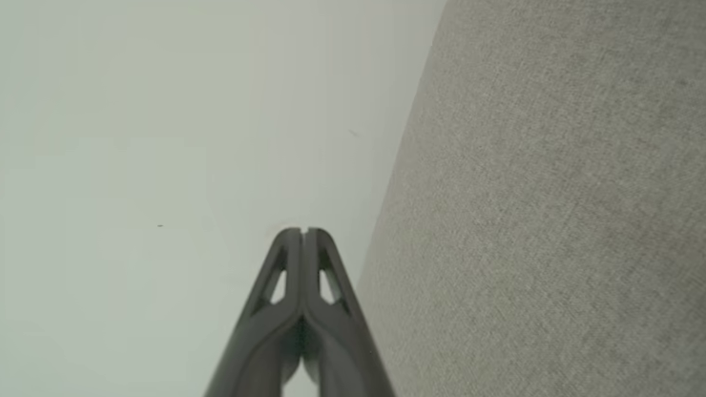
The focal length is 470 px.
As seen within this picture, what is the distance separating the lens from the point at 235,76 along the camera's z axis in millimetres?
511

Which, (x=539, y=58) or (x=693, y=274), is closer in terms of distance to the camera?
(x=693, y=274)

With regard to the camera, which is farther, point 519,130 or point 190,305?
point 190,305

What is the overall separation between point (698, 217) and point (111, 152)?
53.8 centimetres

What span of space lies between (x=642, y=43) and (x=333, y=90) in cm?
39.0

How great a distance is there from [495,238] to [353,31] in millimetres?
352

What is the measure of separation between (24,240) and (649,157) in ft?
2.035

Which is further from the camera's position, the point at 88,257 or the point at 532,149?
the point at 88,257

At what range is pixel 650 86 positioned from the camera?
0.544 ft

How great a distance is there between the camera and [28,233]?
53.1 centimetres

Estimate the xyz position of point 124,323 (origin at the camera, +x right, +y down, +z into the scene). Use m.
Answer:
(-0.294, 0.162, 0.590)

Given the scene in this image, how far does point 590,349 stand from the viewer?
0.172 meters

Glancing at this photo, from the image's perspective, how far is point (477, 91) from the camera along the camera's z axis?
29.1 cm

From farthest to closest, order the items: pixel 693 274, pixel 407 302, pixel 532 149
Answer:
pixel 407 302, pixel 532 149, pixel 693 274

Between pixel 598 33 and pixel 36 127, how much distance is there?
1.802ft

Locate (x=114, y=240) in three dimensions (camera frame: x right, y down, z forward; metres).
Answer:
(-0.289, 0.053, 0.553)

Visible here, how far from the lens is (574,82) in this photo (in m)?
0.203

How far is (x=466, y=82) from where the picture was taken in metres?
0.308

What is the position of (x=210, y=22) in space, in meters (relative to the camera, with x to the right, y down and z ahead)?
(-0.154, -0.190, 0.491)

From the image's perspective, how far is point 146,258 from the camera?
1.858 feet

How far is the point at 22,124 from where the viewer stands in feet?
1.622

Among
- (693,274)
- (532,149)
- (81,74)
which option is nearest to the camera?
(693,274)

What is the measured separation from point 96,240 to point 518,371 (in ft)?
1.677
